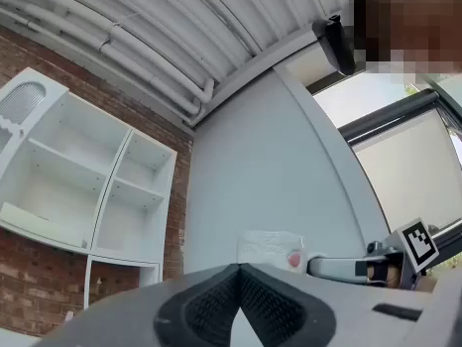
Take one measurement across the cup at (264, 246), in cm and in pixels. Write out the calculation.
True span ≈ 8.7 cm
Opposite edges: (238, 242), (306, 255)
Span in pixels = √((306 − 238)² + (255 − 242)²) = 69 px
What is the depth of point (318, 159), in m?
0.657
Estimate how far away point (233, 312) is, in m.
0.091
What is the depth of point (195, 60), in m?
1.193
